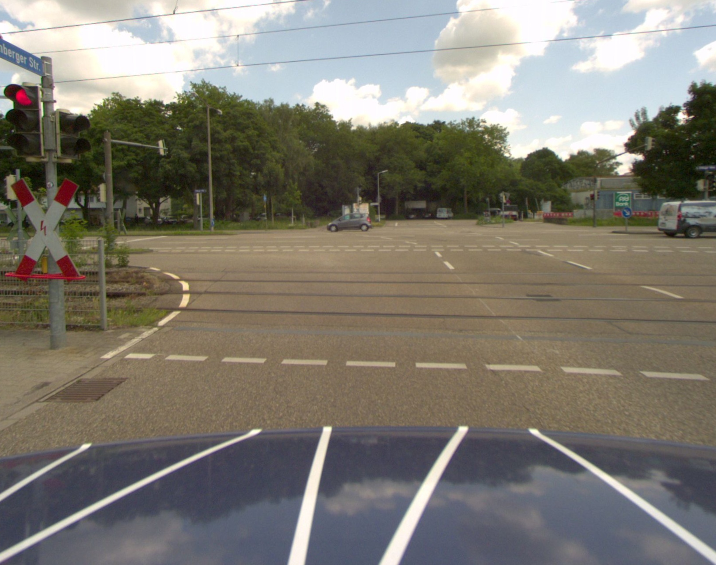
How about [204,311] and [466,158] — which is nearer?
[204,311]

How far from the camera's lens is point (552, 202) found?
61199mm

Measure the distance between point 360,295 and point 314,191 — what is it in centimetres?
5235

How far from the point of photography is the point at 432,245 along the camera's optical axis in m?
17.9

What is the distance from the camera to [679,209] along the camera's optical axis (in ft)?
65.5

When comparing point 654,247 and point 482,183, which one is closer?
point 654,247

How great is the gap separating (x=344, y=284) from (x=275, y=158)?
131 feet

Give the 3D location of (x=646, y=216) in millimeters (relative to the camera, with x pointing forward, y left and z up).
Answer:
(20587, -13999, 3329)

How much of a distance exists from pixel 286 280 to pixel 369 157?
62244 mm

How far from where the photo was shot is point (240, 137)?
42.3 metres

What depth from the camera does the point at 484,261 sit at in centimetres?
1285

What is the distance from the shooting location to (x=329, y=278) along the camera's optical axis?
10852 mm

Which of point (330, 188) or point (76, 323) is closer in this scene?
point (76, 323)

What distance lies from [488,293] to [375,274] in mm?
3347

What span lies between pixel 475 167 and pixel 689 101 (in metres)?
30.8

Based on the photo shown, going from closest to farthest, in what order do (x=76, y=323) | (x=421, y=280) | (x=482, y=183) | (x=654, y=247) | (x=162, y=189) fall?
(x=76, y=323)
(x=421, y=280)
(x=654, y=247)
(x=162, y=189)
(x=482, y=183)

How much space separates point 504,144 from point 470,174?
8.63m

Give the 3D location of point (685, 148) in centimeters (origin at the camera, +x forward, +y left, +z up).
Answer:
(3429, -2697, 1120)

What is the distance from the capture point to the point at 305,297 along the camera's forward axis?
8.47 meters

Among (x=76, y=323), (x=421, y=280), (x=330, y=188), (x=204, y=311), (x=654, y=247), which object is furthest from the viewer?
(x=330, y=188)

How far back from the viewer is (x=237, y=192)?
1665 inches

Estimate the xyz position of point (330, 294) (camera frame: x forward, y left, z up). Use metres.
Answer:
(8.25, 0.60, -0.23)

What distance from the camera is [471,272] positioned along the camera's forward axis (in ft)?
35.6
